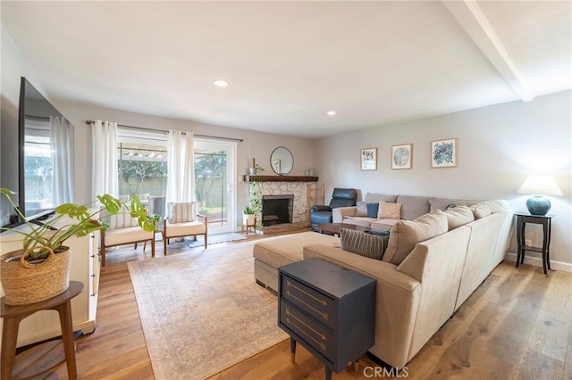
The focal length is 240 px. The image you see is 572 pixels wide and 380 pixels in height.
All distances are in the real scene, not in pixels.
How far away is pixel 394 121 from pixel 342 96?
74.4 inches

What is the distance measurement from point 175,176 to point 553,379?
15.8ft

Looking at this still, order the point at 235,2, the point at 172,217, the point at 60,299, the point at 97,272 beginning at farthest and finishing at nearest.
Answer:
the point at 172,217 → the point at 97,272 → the point at 235,2 → the point at 60,299

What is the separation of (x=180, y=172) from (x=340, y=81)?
3.16 meters

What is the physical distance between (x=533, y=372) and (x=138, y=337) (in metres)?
2.63

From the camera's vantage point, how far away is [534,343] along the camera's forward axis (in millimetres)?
1722

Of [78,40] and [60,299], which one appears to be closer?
[60,299]

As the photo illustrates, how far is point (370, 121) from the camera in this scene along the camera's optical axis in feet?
15.0

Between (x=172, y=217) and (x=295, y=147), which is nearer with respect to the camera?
(x=172, y=217)

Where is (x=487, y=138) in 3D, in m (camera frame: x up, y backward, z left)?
(0.78, -3.62, -3.06)

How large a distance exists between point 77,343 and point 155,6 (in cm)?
237

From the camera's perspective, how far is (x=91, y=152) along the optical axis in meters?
3.70

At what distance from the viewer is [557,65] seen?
232 centimetres

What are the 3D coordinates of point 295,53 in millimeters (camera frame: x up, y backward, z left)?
(1214, -2123, -84)

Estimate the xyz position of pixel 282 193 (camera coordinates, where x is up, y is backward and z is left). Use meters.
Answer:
(-0.08, -5.88, 0.08)

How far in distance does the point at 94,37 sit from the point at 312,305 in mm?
2575

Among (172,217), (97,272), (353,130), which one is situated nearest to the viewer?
(97,272)

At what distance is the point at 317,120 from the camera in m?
4.52

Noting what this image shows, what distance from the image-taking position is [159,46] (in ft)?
6.63

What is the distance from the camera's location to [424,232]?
1573 millimetres

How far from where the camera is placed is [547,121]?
10.2 ft

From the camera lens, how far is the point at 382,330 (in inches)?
55.9

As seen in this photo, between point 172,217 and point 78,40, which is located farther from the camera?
point 172,217
